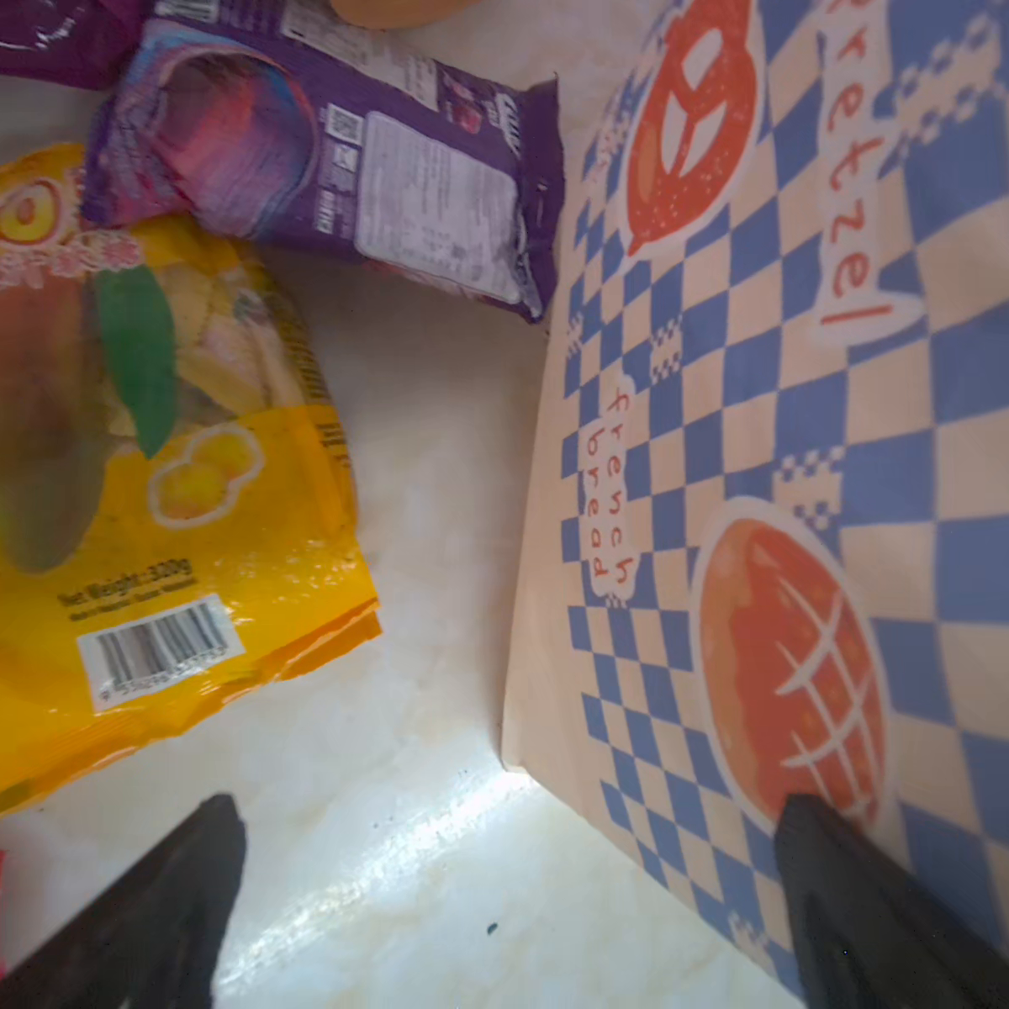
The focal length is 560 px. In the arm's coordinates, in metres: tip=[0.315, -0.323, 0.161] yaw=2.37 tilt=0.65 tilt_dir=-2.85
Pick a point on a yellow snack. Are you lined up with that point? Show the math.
Yellow snack: at (49, 460)
Spot straight below the gripper: (373, 670)
Gap right in the picture ~ -0.099 m
Gap up in the picture ~ 0.070 m
Picture right, in the arm's axes = (cos(yaw), sin(yaw)) = (cos(2.37), sin(2.37)) = (-0.717, 0.697)
Picture up, in the arm's axes = (-sin(yaw), cos(yaw)) = (-0.697, -0.717)
Move = gap right * picture right + gap up * picture up = -0.099 * (-0.717, 0.697) + 0.070 * (-0.697, -0.717) = (0.022, -0.119) m
Target = tip + move = (0.315, -0.323) + (0.022, -0.119) = (0.337, -0.442) m
Distance to move = sqrt(0.022**2 + (-0.119)**2) = 0.121 m
Lined up (within 0.02 m)? 0.121 >= 0.02, so no
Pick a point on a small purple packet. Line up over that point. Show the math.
Small purple packet: at (278, 124)
Spot straight below the gripper: (373, 670)
Gap right in the picture ~ -0.041 m
Gap up in the picture ~ 0.176 m
Picture right, in the arm's axes = (cos(yaw), sin(yaw)) = (cos(2.37), sin(2.37)) = (-0.717, 0.697)
Picture up, in the arm's axes = (-sin(yaw), cos(yaw)) = (-0.697, -0.717)
Move = gap right * picture right + gap up * picture up = -0.041 * (-0.717, 0.697) + 0.176 * (-0.697, -0.717) = (-0.093, -0.155) m
Target = tip + move = (0.315, -0.323) + (-0.093, -0.155) = (0.222, -0.478) m
Distance to move = sqrt((-0.093)**2 + (-0.155)**2) = 0.181 m
Lined up to begin with (within 0.02 m)? 0.181 >= 0.02, so no
